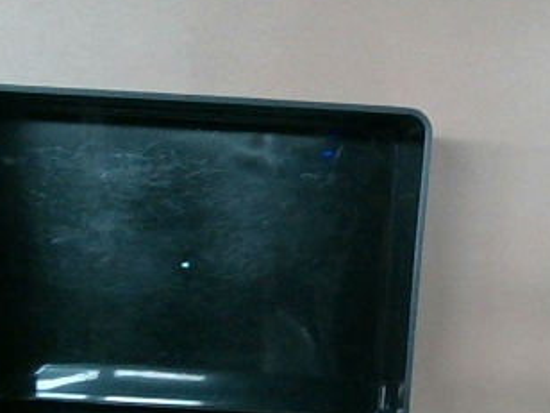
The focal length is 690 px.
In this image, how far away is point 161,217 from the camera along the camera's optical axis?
51.8 cm

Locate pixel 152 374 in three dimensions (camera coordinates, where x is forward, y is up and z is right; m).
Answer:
(0.530, -0.129, -0.093)

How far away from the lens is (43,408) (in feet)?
1.74

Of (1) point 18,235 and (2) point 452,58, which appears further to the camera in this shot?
(1) point 18,235

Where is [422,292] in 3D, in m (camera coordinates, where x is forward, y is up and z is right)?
(0.507, -0.064, 0.110)

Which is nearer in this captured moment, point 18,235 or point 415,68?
point 415,68

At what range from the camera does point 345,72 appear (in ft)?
1.63

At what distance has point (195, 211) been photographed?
0.52 meters

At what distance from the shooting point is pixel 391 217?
501mm

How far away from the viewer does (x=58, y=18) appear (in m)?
0.51

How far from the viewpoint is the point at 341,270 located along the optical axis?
20.04 inches

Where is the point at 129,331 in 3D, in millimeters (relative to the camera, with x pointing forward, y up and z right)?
(529, -95, -109)

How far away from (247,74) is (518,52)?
19.2 centimetres

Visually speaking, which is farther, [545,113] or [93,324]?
[93,324]

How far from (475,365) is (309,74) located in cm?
24.9

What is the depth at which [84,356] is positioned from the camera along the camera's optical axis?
534 millimetres

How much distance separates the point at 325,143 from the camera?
1.646 feet

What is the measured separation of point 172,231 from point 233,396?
0.438ft

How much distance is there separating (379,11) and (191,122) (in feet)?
0.50

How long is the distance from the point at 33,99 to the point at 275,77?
160 millimetres
